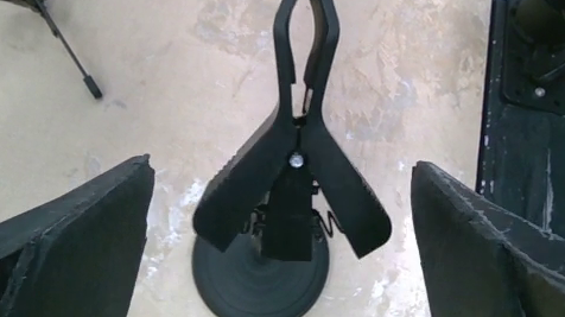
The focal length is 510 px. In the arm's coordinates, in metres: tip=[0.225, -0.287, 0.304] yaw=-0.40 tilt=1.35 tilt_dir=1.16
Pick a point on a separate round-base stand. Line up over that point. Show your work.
Separate round-base stand: at (258, 290)
Going straight down, the gripper lands at: (282, 170)
Error right in the image ~ -0.007 m
Error up in the image ~ 0.001 m
Image right, in the arm's axes = (cos(yaw), sin(yaw)) = (cos(-0.40), sin(-0.40)) = (0.921, -0.389)
Image up, in the arm's axes = (-sin(yaw), cos(yaw)) = (0.389, 0.921)
Move = error right * image right + error up * image up = -0.007 * (0.921, -0.389) + 0.001 * (0.389, 0.921) = (-0.006, 0.004) m
Goal = tip + move = (0.225, -0.287) + (-0.006, 0.004) = (0.219, -0.283) m
Distance to move = sqrt((-0.006)**2 + 0.004**2) = 0.007 m
Already lined up (within 0.02 m)? 0.007 < 0.02, so yes
